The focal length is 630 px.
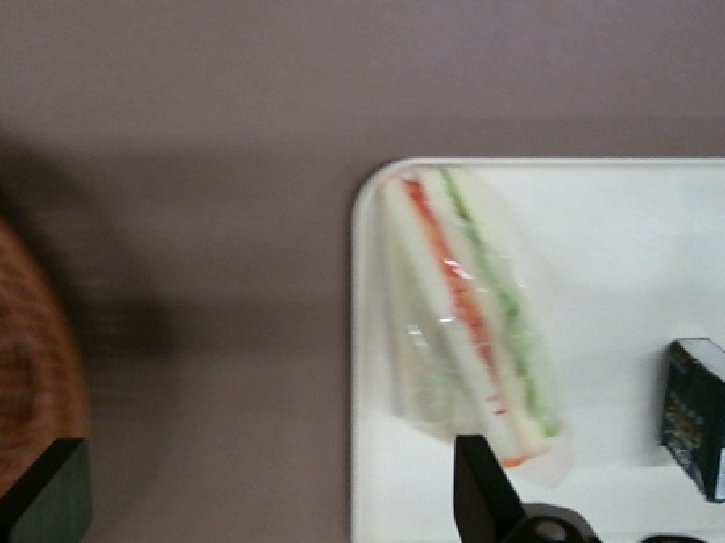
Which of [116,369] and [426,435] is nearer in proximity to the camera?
[116,369]

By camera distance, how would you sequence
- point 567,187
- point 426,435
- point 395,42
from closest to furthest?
point 395,42 < point 567,187 < point 426,435

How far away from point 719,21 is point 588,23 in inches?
2.70

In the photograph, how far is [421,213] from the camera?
1.087ft

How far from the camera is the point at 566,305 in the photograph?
35.7 cm

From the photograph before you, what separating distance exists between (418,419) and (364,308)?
3.10 inches

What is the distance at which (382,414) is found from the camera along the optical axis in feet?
1.217

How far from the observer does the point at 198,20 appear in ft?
0.978

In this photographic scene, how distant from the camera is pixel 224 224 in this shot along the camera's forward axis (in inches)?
13.09

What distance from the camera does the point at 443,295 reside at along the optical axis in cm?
34.9

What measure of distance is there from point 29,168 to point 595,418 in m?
0.349

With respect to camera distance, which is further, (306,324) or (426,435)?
(426,435)

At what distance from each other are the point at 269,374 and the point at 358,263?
86 mm

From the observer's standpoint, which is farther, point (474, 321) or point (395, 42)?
point (474, 321)

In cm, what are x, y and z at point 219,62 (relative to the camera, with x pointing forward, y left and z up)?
(30.5, 7.1, 10.5)

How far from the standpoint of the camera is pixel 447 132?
0.325 metres

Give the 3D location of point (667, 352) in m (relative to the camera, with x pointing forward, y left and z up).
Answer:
(0.372, -0.179, -0.047)

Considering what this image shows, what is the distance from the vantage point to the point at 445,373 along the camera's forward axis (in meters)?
0.365

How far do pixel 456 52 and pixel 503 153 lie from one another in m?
0.059

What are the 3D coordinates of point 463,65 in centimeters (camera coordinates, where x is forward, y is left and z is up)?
(31.4, -5.1, 10.5)

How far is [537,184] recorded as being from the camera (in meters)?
0.334

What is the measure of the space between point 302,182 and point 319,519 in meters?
0.214

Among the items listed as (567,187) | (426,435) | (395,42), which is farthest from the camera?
(426,435)
